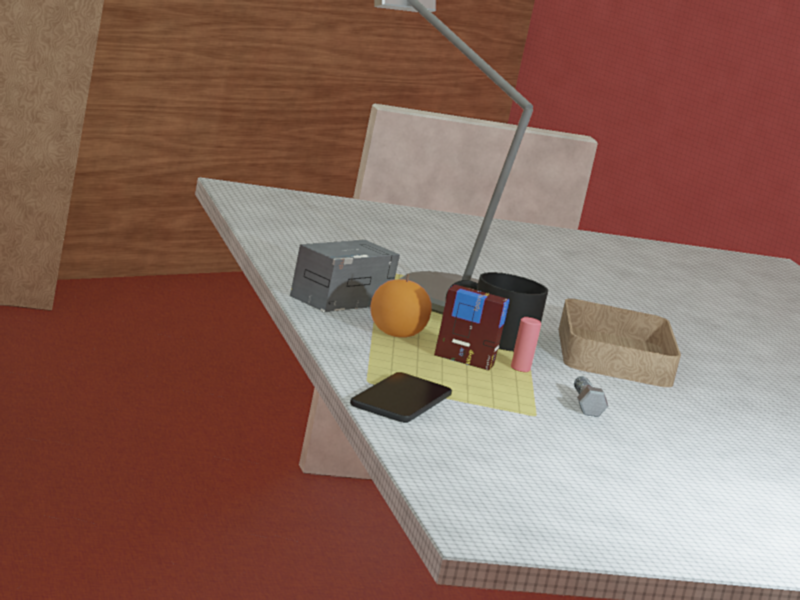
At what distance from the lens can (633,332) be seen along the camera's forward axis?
9.580 feet

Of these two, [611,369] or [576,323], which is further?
[576,323]

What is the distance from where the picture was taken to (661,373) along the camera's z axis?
2736 mm

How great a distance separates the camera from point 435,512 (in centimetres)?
215.2

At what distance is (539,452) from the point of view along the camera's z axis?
7.860ft

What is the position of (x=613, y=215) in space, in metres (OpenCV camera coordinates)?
(0.589, -0.233, 5.977)

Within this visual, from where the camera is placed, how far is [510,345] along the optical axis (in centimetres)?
275.2

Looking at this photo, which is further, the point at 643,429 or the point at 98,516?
the point at 98,516

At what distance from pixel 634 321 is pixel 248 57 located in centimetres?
273.5

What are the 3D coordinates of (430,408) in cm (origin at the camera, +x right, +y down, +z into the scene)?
(3.5, 12.3, 245.9)

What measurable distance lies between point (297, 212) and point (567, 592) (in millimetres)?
1261

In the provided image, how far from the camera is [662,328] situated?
2.909 m

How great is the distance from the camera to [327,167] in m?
5.802

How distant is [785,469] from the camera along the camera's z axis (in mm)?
2518

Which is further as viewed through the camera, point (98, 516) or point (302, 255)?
point (98, 516)

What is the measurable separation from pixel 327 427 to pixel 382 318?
5.476ft

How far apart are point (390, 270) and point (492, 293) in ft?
0.509

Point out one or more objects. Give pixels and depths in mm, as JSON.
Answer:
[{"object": "tray", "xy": [621, 334], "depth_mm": 2921}, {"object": "bolt", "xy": [590, 397], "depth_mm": 2553}]
